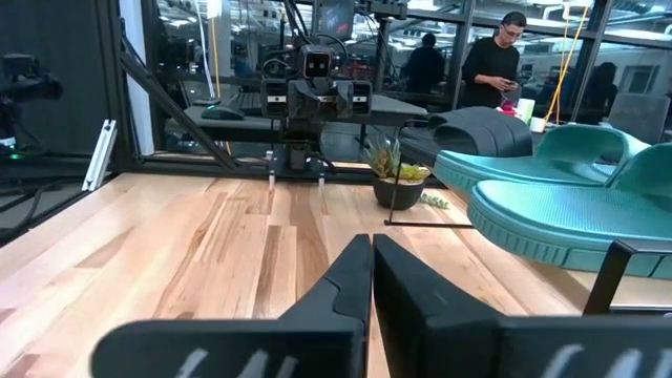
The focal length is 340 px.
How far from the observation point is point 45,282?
35.8cm

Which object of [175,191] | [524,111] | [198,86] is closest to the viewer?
[175,191]

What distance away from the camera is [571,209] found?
213 millimetres

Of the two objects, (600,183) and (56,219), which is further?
(56,219)

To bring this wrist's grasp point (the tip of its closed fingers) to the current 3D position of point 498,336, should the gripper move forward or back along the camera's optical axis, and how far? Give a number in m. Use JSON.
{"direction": "back", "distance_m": 0.072}

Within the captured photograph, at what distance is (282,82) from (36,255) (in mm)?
398

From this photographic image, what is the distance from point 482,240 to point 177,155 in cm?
66.1

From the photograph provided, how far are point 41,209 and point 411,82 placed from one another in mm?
3366

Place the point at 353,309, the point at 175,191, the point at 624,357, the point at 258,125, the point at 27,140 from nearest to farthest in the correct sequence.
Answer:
the point at 624,357 → the point at 353,309 → the point at 175,191 → the point at 27,140 → the point at 258,125

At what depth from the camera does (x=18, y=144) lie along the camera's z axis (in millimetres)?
693

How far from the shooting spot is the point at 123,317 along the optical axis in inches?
12.80

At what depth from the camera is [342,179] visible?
76.7 cm

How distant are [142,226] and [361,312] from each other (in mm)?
528

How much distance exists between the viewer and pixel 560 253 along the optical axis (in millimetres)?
187

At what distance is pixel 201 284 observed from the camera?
38.5 cm

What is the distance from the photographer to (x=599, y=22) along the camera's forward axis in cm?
341.5

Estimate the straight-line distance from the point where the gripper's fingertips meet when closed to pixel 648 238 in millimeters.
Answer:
168

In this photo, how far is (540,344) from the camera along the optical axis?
35mm

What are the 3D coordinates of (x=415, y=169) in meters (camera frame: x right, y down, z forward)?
(0.135, -0.038, 0.643)

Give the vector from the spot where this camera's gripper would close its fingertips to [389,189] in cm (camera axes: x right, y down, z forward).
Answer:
(7.3, -1.9, 52.1)

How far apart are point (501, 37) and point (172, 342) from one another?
3.501 meters

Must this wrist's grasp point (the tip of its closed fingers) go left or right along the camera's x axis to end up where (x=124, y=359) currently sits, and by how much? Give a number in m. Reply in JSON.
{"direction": "left", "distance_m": 0.034}

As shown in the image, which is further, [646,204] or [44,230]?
[44,230]

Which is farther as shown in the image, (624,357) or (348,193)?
(348,193)

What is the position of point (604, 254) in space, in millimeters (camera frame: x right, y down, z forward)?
(143, 36, 184)

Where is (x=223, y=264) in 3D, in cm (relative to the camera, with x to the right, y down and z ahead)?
(-15.2, 9.4, 42.7)

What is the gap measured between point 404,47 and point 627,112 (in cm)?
244.2
